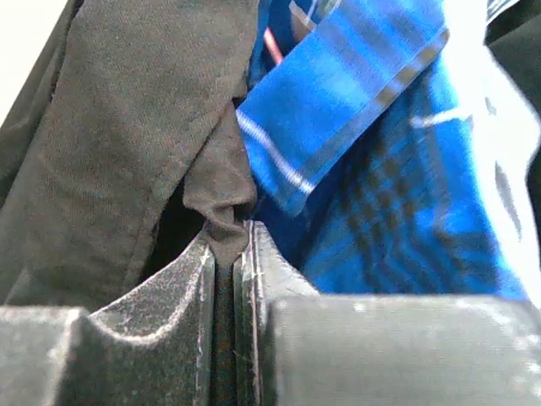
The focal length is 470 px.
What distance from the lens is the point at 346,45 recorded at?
7.18 inches

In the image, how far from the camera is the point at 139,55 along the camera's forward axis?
0.372 feet

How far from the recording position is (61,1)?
52.7cm

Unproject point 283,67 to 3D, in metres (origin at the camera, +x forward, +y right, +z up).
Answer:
(0.192, 0.005, 0.056)

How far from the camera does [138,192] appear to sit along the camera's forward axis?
0.119 meters

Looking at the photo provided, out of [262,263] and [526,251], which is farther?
[526,251]

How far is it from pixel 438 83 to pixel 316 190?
2.84 inches

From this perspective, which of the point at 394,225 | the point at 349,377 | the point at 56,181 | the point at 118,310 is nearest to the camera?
the point at 349,377

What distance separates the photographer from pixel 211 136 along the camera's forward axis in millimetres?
119

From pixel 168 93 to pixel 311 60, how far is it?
8.8 cm

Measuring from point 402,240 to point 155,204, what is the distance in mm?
112

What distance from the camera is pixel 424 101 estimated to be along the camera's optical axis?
0.182 metres

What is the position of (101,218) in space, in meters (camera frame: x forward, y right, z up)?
(0.127, -0.046, -0.004)

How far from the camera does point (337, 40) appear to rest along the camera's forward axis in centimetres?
18.3

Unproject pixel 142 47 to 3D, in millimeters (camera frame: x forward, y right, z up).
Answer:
(113, -32, 38)

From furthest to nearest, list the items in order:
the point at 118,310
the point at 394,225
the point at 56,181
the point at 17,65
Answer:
the point at 17,65 > the point at 394,225 > the point at 56,181 > the point at 118,310

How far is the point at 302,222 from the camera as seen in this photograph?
23.2 cm

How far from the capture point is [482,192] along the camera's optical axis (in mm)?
171

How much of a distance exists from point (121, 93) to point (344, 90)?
3.89 inches

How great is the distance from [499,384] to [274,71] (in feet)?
0.574

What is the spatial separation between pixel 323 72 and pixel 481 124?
78 millimetres

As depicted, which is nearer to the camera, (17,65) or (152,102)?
(152,102)

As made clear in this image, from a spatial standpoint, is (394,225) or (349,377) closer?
(349,377)
